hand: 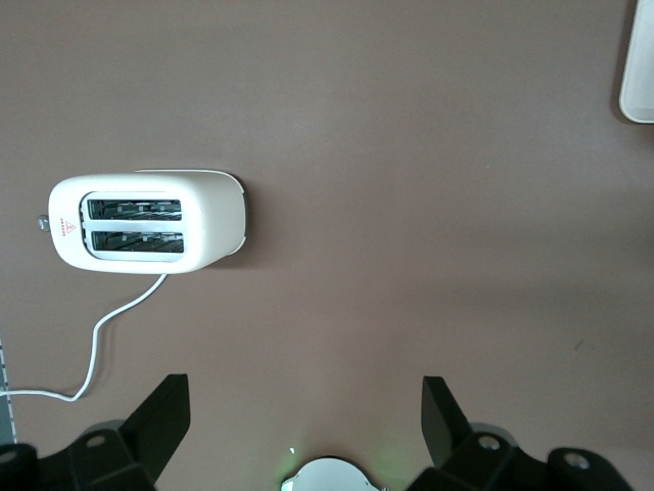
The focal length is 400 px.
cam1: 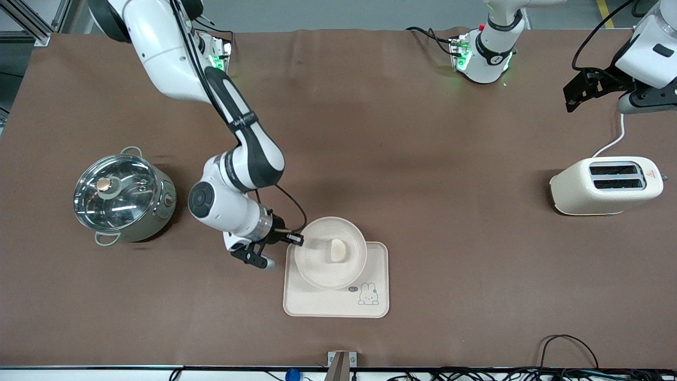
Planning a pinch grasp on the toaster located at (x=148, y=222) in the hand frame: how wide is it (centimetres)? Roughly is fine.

13 cm.

